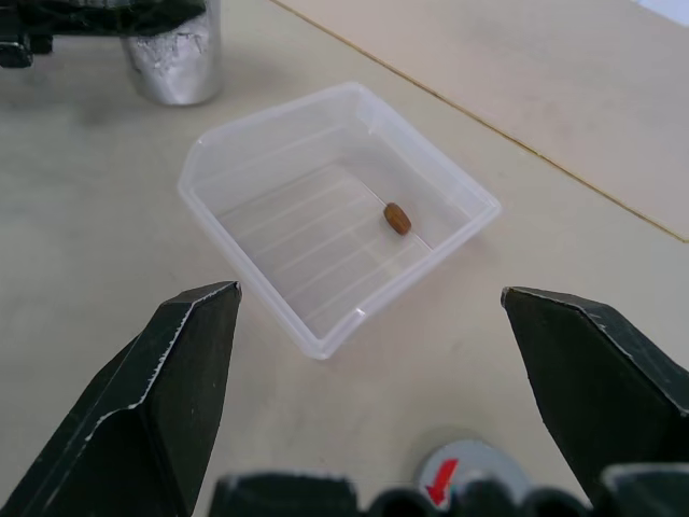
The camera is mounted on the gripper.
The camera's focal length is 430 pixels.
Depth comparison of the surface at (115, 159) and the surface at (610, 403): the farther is the surface at (115, 159).
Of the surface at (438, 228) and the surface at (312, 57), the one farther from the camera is the surface at (312, 57).
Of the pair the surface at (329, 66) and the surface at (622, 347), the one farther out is the surface at (329, 66).
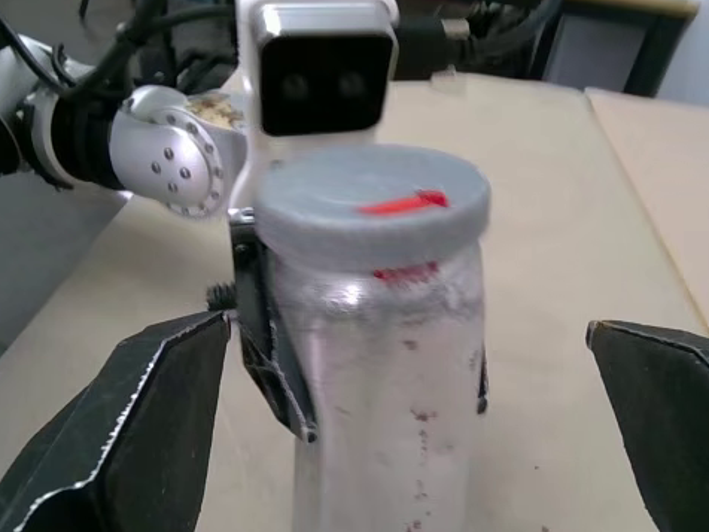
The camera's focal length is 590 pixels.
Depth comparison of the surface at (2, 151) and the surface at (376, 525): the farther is the surface at (2, 151).
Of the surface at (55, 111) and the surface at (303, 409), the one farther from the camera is the surface at (55, 111).
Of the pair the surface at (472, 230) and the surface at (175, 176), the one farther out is the surface at (175, 176).
